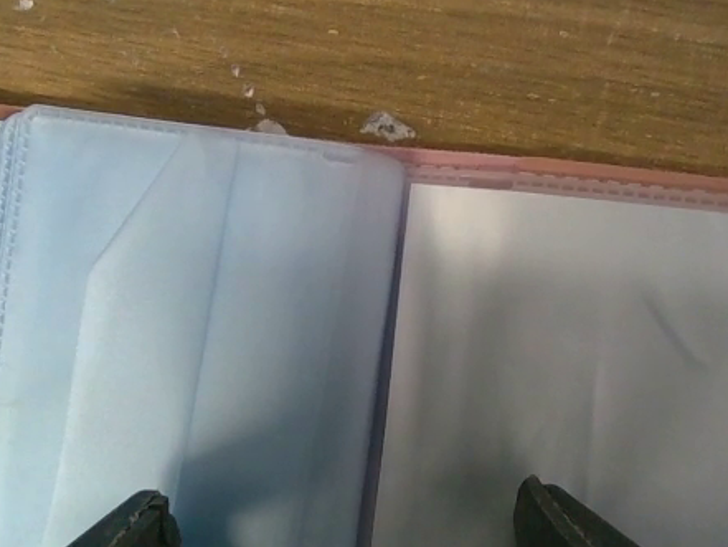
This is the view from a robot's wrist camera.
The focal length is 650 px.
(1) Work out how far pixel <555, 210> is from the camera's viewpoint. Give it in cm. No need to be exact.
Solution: 10cm.
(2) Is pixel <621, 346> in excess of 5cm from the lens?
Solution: Yes.
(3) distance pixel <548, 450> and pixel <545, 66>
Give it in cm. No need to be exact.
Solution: 6cm.
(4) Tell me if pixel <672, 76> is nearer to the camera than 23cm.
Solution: Yes.
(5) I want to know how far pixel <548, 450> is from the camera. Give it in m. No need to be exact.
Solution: 0.10m.
